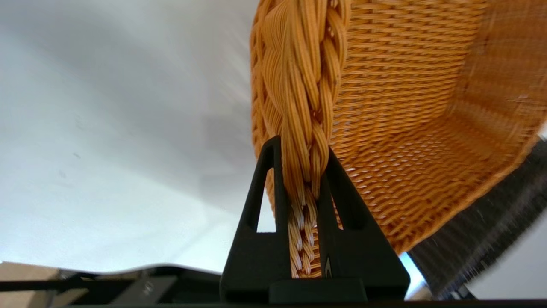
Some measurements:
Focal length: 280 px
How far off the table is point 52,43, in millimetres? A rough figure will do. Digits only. 0
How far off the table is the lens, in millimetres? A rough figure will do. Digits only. 181
